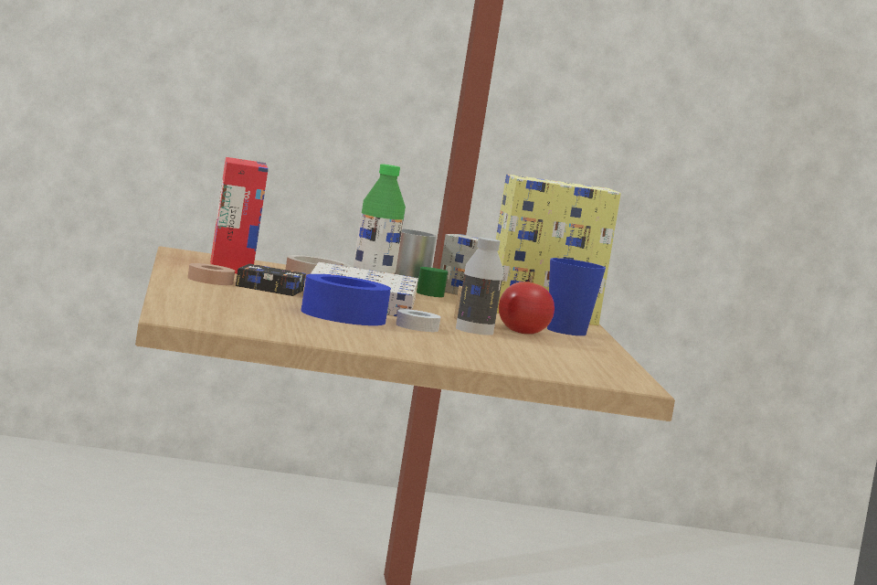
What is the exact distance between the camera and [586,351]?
3263mm

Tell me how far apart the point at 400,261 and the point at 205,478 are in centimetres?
240.3

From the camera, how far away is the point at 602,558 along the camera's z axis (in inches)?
225.29

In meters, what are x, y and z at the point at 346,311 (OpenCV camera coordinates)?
(-0.121, 0.025, 3.163)

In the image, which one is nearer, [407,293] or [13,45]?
[407,293]

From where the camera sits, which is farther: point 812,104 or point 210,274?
point 812,104

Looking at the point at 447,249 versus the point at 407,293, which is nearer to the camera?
the point at 407,293

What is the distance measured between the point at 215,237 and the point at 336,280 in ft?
1.08

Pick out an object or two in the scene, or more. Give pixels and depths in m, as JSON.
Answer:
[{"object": "bottle", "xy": [381, 224], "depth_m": 3.503}]

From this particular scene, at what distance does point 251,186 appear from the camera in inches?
136.62

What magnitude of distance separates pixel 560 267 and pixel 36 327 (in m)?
2.88

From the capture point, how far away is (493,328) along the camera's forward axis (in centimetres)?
328.0

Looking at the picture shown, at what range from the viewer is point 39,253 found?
19.623ft

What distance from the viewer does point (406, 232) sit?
144.65 inches

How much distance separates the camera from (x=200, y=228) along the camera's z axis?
19.728 ft

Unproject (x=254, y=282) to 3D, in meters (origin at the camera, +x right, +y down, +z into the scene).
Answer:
(-0.258, -0.013, 3.350)

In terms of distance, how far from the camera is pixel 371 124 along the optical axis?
601.9cm

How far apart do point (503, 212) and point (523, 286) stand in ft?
0.79
